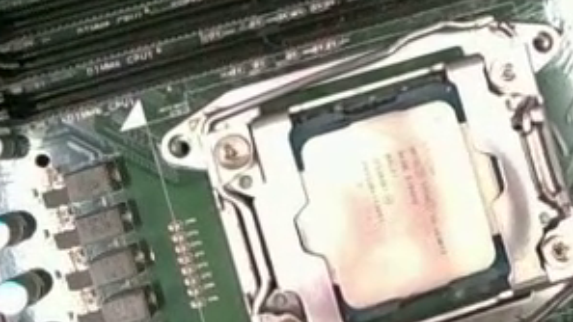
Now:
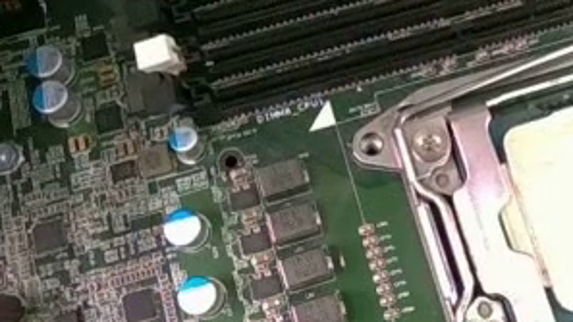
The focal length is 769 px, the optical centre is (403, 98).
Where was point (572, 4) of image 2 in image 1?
[384, 5]
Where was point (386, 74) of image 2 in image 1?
[196, 73]
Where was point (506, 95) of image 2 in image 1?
[309, 102]
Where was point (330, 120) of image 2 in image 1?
[141, 120]
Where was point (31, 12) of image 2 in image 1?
out of view
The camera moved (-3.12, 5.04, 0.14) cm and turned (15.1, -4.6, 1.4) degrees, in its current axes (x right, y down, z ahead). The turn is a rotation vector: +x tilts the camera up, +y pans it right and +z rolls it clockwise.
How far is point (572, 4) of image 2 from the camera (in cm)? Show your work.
Same point in image 1: (384, 5)
Lens distortion: small
Without the rotation = (384, 5) rotated by (-15.1, 4.6, -1.4) degrees = (446, 209)
Shift in y = 209 - 4 = 205 px
Pixels from centre = 209 - 98 = 111 px
Depth = (focal length * move down - pixels from centre * move ahead) / shift = (769 * 5.04 - 111 * 0.14) / 205 = (3875.76 - 15.54) / 205 = 3860.22 / 205 = 18.8 cm
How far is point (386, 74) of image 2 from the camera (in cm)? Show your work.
Same point in image 1: (196, 73)
Lens distortion: small
Without the rotation = (196, 73) rotated by (-15.1, 4.6, -1.4) degrees = (259, 282)
Shift in y = 282 - 74 = 208 px
Pixels from centre = 282 - 98 = 184 px
Depth = (focal length * move down - pixels from centre * move ahead) / shift = (769 * 5.04 - 184 * 0.14) / 208 = (3875.76 - 25.76) / 208 = 3850 / 208 = 18.5 cm
